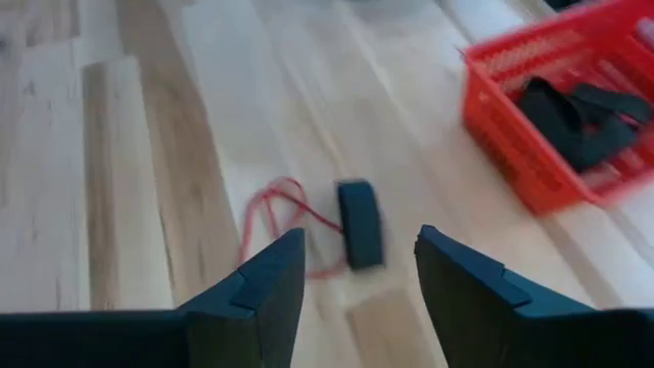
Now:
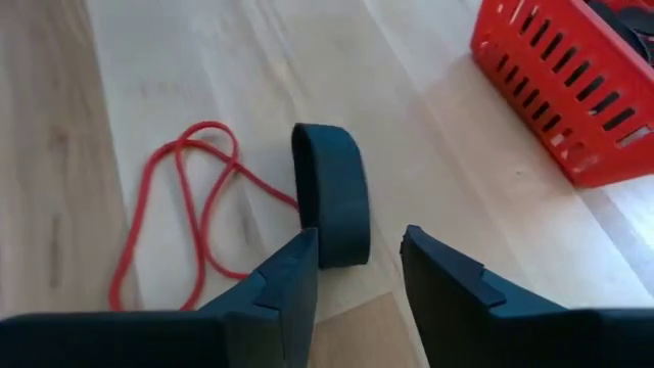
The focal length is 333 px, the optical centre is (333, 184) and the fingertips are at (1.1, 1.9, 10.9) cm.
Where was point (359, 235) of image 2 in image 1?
[377, 248]
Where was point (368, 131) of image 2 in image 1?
[386, 178]
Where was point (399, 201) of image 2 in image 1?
[407, 224]
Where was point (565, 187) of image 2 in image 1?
[527, 216]
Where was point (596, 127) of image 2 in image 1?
[538, 180]
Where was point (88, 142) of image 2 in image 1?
[213, 192]
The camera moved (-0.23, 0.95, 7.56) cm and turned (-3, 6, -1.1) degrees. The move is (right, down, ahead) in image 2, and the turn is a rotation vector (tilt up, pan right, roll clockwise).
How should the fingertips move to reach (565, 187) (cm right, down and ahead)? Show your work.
Match in image 1: (527, 216)
Lens distortion: small
Without the rotation = (527, 216) rotated by (3, -6, 1.1) degrees = (482, 200)
Parallax in x = 482 − 565 = -83 px
Pixels from centre = 482 − 333 = 149 px
Depth = (focal length × move right − pixels from centre × move ahead) ÷ parallax = (333 × (-0.23) − 149 × 7.56) ÷ (-83) = (-76.59 − 1126.44) ÷ (-83) = -1203.03 ÷ (-83) = 14.5 cm
Right of the camera = (x − centre x) × depth ÷ focal length = (565 − 333) × 14.5 ÷ 333 = 10.1 cm
Down from the camera = (y − centre y) × depth ÷ focal length = (187 − 184) × 14.5 ÷ 333 = 0.1 cm
Offset = (right, down, depth) − fingertips = (10.1, 0.1, 14.5) − (1.1, 1.9, 10.9) = (9.0, -1.8, 3.6) cm
Between the fingers? no
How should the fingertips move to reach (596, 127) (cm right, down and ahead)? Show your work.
Match in image 1: (538, 180)
Lens distortion: small
Without the rotation = (538, 180) rotated by (3, -6, 1.1) degrees = (493, 167)
Parallax in x = 493 − 596 = -103 px
Pixels from centre = 493 − 333 = 160 px
Depth = (focal length × move right − pixels from centre × move ahead) ÷ parallax = (333 × (-0.23) − 160 × 7.56) ÷ (-103) = (-76.59 − 1209.6) ÷ (-103) = -1286.19 ÷ (-103) = 12.5 cm
Right of the camera = (x − centre x) × depth ÷ focal length = (596 − 333) × 12.5 ÷ 333 = 9.9 cm
Down from the camera = (y − centre y) × depth ÷ focal length = (127 − 184) × 12.5 ÷ 333 = -2.1 cm
Offset = (right, down, depth) − fingertips = (9.9, -2.1, 12.5) − (1.1, 1.9, 10.9) = (8.8, -4.0, 1.6) cm
Between the fingers? no
